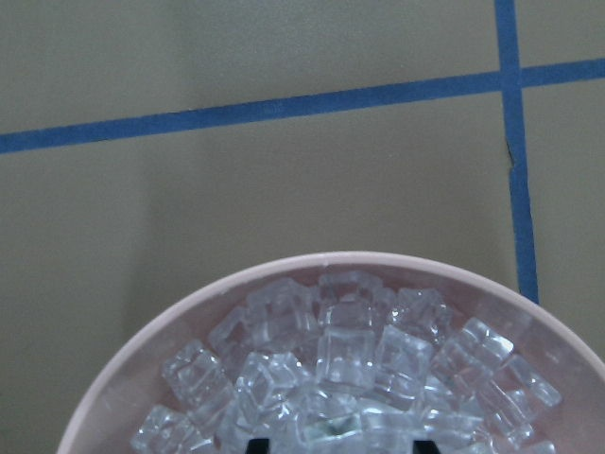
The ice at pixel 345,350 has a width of 2.2cm.
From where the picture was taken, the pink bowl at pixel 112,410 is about 15.3cm away.
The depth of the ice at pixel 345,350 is 17.5cm.
